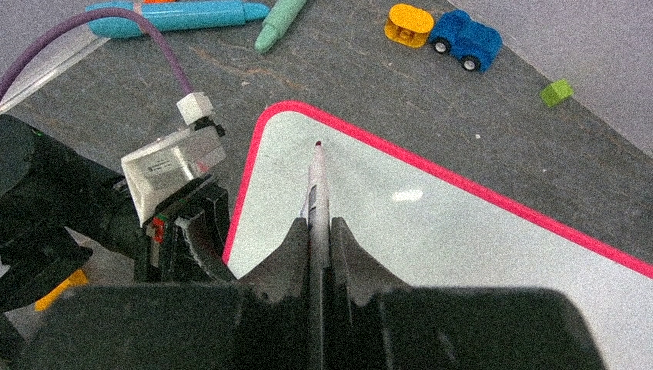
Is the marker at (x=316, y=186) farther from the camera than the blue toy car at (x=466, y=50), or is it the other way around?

blue toy car

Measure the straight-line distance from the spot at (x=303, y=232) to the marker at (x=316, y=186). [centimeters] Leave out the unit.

4.1

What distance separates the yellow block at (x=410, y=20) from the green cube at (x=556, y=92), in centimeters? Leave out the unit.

22.1

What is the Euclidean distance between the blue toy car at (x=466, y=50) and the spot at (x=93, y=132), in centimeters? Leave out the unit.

50.8

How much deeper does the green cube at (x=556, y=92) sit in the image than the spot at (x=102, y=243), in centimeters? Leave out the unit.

19.2

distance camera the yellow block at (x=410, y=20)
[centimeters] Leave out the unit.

45.8

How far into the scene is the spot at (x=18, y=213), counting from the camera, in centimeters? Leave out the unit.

20.9

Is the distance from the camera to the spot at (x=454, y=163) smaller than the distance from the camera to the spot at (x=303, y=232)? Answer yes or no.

No.

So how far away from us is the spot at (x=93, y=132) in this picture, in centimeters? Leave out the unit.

42.4

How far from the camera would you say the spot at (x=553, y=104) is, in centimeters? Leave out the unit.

45.9

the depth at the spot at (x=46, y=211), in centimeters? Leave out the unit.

22.5

